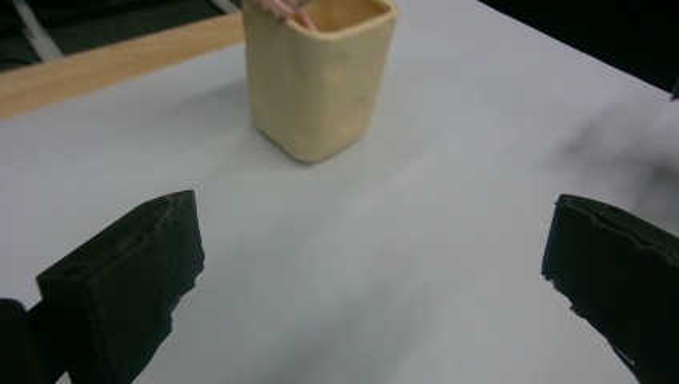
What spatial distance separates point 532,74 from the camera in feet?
1.376

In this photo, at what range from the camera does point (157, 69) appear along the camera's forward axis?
36.1 centimetres

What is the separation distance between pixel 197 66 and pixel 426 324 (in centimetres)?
31.1

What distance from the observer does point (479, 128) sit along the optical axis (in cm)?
34.0

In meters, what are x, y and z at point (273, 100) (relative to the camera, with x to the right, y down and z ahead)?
(-0.047, -0.066, 0.248)

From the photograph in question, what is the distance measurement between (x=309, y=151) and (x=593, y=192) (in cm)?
25.3

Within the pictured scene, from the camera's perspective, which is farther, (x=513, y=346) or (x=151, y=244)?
(x=513, y=346)

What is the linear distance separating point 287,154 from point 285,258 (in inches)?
3.71

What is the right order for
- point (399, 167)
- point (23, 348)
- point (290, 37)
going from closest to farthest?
point (23, 348) < point (290, 37) < point (399, 167)

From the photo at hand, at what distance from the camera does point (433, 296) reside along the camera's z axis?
0.738 ft

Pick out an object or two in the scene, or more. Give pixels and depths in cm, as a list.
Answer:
- cup (319, 76): 21.0 cm

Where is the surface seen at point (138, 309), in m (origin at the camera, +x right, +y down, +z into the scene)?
(-0.036, 0.021, 0.063)

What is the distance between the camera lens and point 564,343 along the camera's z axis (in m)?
0.217

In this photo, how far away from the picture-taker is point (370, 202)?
0.870 feet

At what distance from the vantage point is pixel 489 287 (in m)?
0.234

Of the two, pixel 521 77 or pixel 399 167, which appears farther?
pixel 521 77

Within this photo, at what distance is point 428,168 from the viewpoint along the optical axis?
29.6 cm

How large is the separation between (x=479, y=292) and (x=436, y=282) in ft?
0.097
